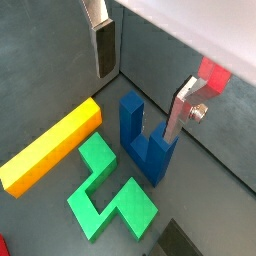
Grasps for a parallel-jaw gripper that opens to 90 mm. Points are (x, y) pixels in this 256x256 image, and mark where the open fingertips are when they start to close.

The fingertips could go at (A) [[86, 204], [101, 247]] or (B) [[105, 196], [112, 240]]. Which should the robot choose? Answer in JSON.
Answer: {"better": "B", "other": "finger_hits_object"}

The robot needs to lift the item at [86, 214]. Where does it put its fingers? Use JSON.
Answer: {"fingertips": [[75, 230], [99, 202]]}

